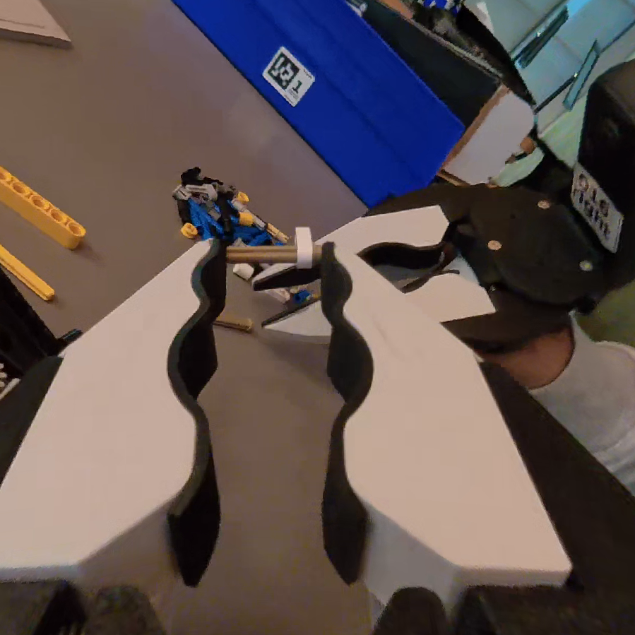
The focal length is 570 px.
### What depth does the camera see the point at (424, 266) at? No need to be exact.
approx. 29 centimeters

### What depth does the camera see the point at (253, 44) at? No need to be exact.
approx. 47 centimeters

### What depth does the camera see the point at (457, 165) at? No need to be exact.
approx. 51 centimeters

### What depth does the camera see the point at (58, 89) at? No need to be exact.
approx. 27 centimeters

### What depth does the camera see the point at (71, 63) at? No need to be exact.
approx. 30 centimeters

